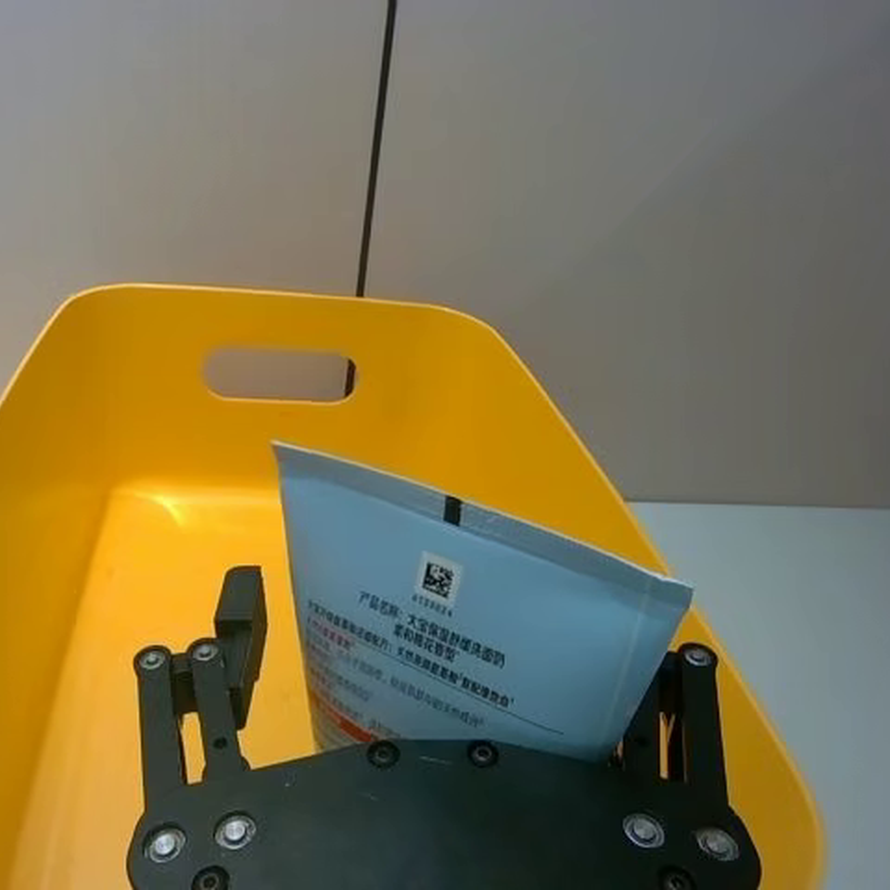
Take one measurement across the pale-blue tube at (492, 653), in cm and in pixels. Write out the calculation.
Physical size ~ 6.7 cm
Opposite edges: (294, 591), (638, 700)
Size in the image = sqrt((638 - 294)**2 + (700 - 591)**2) = 361 px
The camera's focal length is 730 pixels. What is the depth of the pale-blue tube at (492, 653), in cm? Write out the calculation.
Depth = focal length * physical size / size in the image = 730 * 6.7 / 361 = 13.5 cm
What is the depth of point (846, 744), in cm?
32.8
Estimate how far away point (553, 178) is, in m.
0.368
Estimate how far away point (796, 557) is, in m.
0.450
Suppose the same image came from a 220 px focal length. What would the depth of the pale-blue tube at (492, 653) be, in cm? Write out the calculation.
Depth = focal length * physical size / size in the image = 220 * 6.7 / 361 = 4.1 cm
